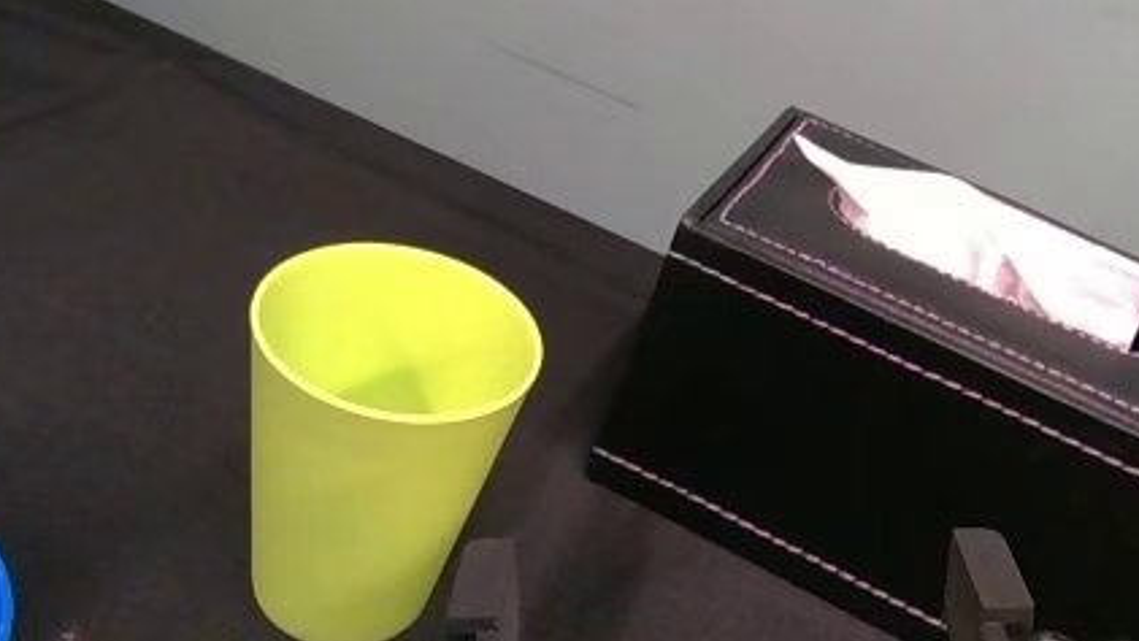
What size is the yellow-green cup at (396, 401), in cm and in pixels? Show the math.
Real size ≈ 9.2 cm
Endpoints: (395, 246), (399, 630)
Apparent size = √((399 − 395)² + (630 − 246)²) = 384 px
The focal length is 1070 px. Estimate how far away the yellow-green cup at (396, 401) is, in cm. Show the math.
Depth = focal length × real size / apparent size = 1070 × 9.2 / 384 = 25.6 cm
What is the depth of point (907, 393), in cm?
28.4
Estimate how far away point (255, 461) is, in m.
0.237
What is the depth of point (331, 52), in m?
0.801
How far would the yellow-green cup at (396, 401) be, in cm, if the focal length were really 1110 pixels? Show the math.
Depth = focal length × real size / apparent size = 1110 × 9.2 / 384 = 26.6 cm
